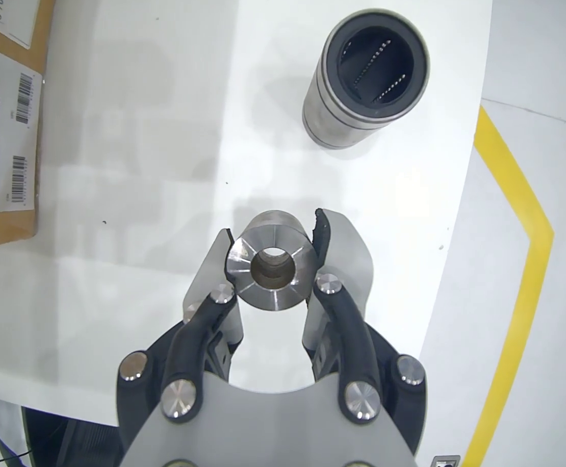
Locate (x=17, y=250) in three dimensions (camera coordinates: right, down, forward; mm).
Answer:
(-217, 14, 184)

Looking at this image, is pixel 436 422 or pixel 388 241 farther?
pixel 436 422

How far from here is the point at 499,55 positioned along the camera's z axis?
2.267 feet

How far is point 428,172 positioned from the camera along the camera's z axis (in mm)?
179

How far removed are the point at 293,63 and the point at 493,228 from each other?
0.918 m

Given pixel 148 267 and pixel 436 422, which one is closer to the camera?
pixel 148 267

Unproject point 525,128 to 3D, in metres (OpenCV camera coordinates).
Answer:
(0.793, -0.344, 0.721)

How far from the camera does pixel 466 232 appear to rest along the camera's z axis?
30.09 inches

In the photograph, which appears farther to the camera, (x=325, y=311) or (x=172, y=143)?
(x=172, y=143)

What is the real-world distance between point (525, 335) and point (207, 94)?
1.255m

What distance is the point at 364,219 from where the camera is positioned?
0.186 meters

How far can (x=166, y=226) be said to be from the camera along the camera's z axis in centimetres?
18.4

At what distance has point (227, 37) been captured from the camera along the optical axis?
0.534ft

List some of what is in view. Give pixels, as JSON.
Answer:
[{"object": "steel sleeve", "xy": [268, 275]}]

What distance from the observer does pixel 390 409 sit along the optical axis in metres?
0.064

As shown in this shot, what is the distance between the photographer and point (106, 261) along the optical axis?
0.188m

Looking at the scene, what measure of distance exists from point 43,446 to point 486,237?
4.367 feet

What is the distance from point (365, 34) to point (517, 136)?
976 mm
